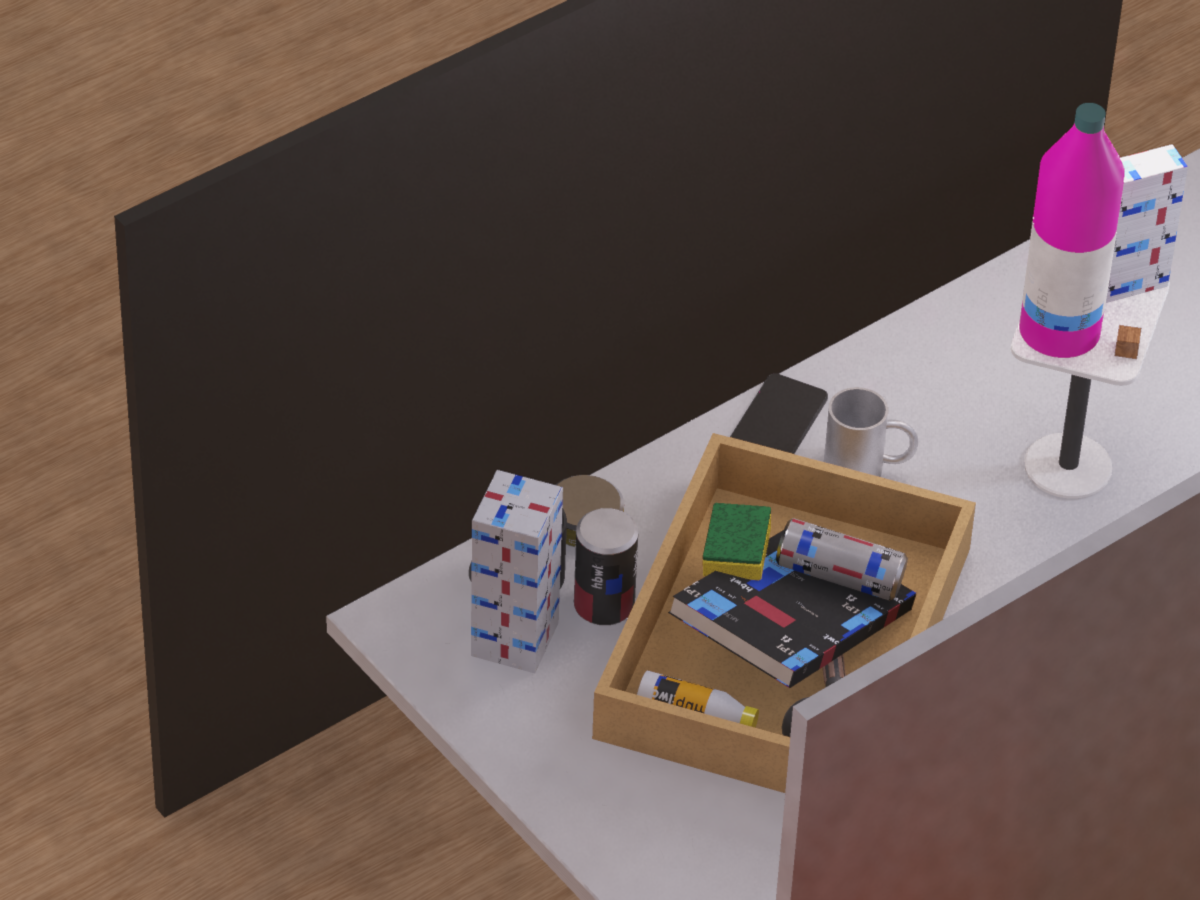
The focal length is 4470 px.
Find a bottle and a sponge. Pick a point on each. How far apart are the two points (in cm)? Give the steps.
Bottle: at (1072, 239), depth ≈ 464.0 cm
Sponge: at (737, 540), depth ≈ 478.1 cm
Offset across the image ≈ 46.6 cm
Depth offset = 478.1 - 464.0 = 14.1 cm
Straight-line distance = √(offset across the image² + depth offset²) = √(46.6² + 14.1²) = 48.7 cm
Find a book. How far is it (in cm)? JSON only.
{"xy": [785, 617], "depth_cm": 472.3}
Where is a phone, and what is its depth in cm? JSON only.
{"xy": [781, 413], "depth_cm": 502.3}
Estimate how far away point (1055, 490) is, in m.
4.952
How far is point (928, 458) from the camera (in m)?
4.992
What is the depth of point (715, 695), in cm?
467.8
